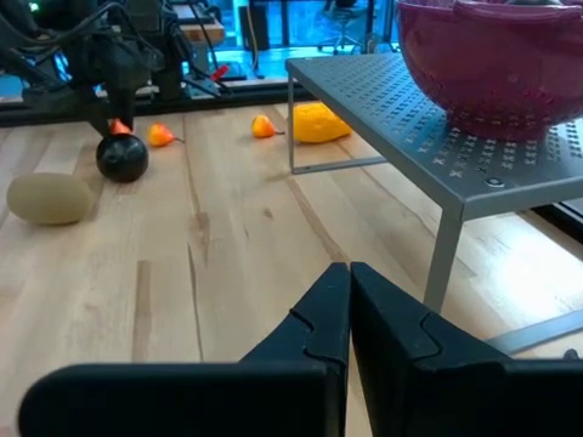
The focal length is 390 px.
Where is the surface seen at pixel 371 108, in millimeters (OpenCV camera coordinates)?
(58, -80, 285)

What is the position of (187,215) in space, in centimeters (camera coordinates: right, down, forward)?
(-10.7, -0.3, 42.0)

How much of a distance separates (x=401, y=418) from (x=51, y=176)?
42.4cm

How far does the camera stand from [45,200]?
1.276 feet

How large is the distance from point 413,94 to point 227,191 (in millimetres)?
237

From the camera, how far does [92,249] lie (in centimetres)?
37.5

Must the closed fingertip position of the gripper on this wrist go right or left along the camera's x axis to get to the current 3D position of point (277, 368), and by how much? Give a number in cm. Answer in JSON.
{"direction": "left", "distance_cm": 1.9}

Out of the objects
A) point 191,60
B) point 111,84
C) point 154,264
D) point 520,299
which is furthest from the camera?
point 191,60

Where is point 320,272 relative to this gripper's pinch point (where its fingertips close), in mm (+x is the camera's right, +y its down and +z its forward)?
(7, 28, 231)

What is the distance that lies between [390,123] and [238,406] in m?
0.25

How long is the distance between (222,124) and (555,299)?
0.52 meters

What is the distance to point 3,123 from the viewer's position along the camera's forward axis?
2.127ft

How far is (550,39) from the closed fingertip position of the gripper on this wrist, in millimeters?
141

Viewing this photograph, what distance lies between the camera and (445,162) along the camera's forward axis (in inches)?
8.13

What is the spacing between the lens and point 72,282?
1.112 feet

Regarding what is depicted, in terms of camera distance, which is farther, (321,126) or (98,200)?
(321,126)

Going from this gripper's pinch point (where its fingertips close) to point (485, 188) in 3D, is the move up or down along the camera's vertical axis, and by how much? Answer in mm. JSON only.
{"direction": "up", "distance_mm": 32}

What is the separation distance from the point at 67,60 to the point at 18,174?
0.15m

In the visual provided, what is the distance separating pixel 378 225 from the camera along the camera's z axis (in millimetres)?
398

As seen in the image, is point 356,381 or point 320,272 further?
point 320,272

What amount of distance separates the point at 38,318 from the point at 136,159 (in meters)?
0.22

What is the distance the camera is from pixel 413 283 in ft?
1.06

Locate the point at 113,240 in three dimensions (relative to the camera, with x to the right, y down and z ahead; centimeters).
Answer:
(-16.7, 2.1, 38.6)

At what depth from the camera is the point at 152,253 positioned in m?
0.37

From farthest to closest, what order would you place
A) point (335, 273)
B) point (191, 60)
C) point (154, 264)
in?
1. point (191, 60)
2. point (154, 264)
3. point (335, 273)

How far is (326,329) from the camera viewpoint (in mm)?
68

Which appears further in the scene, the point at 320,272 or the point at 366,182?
the point at 366,182
